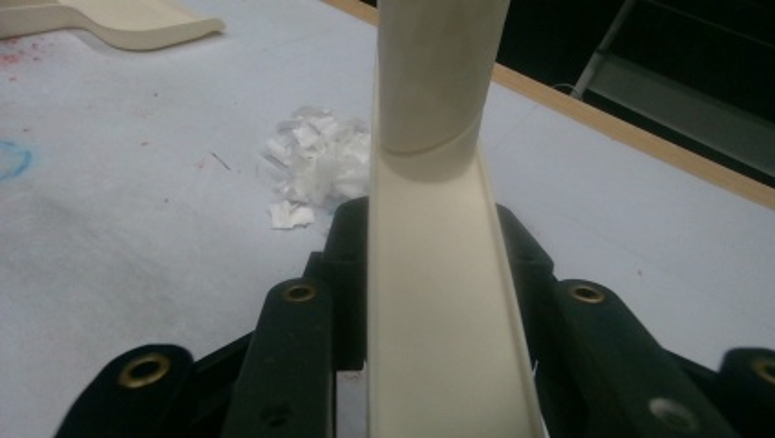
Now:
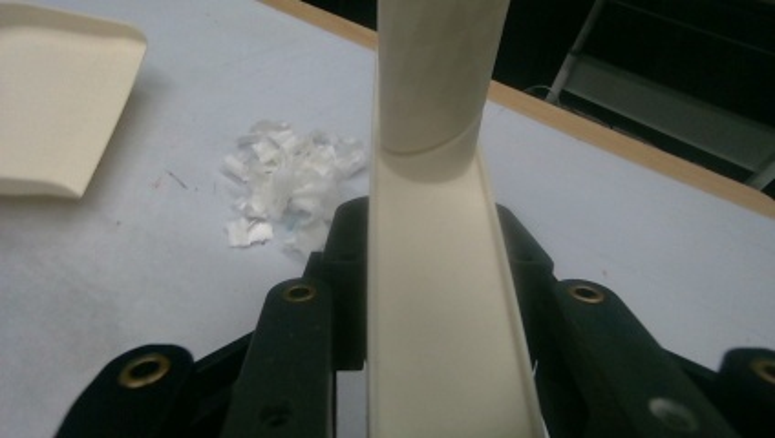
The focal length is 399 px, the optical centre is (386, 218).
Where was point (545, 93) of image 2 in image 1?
[569, 92]
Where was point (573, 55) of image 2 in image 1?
[599, 54]
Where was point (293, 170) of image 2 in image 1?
[334, 156]
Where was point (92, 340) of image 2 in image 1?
[146, 311]
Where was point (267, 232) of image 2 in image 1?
[309, 216]
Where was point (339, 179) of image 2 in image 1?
hidden
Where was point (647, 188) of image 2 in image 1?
[683, 191]
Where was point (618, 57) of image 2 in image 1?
[646, 58]
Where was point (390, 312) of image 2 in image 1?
moved
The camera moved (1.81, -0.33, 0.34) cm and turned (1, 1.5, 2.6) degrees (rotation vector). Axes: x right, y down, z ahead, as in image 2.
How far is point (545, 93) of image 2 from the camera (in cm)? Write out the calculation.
In image 1: (569, 92)
Lens distortion: small
Corrected for the turn = (569, 92) rotated by (-1, -1.5, -2.6) degrees = (550, 93)
Disparity in x = 550 - 545 = 5 px, too small to triangulate
Depth by eye: about 160.8 cm
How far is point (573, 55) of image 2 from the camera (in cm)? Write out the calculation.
In image 1: (599, 54)
Lens distortion: small
Corrected for the turn = (599, 54) rotated by (-1, -1.5, -2.6) degrees = (577, 55)
Disparity in x = 577 - 573 = 4 px, too small to triangulate
Depth by eye: about 146.1 cm
